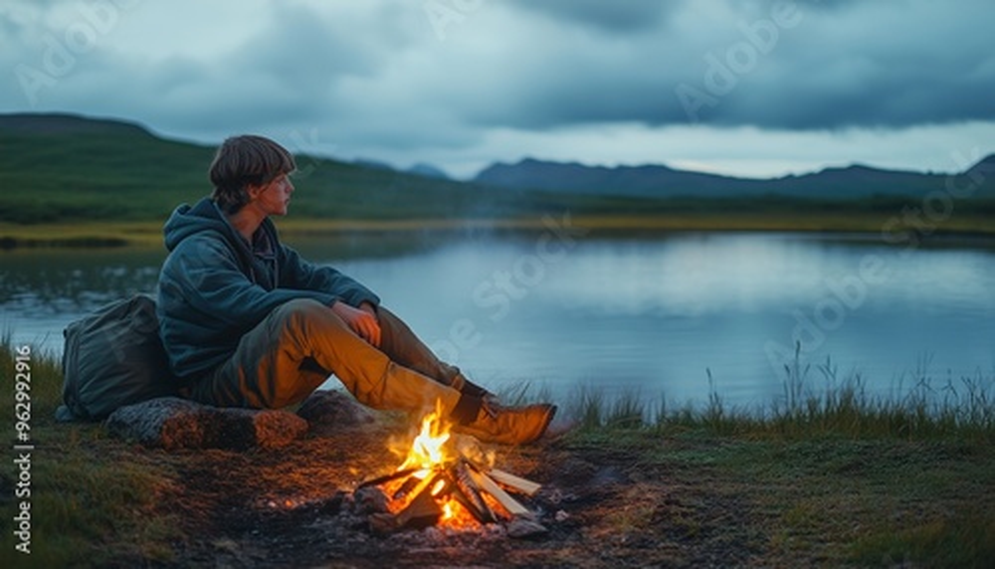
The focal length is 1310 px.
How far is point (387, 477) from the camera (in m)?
5.812
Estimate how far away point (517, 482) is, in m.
5.996
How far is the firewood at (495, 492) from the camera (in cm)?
573.4
